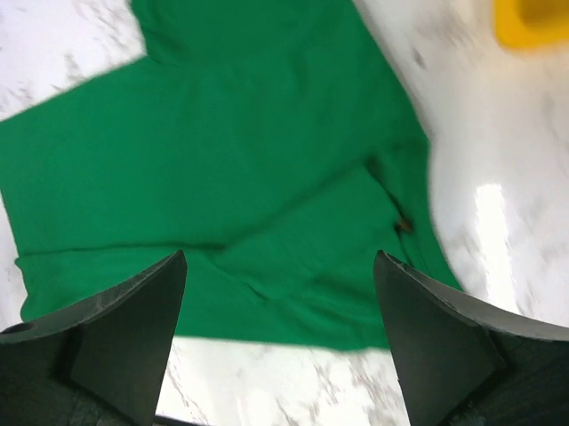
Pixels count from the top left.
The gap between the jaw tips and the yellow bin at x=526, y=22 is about 9 in.
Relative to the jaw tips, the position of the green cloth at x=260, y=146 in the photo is higher.
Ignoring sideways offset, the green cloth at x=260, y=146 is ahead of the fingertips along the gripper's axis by 7 in.
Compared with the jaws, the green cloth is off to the left.
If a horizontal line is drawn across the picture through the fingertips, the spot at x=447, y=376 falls below it.
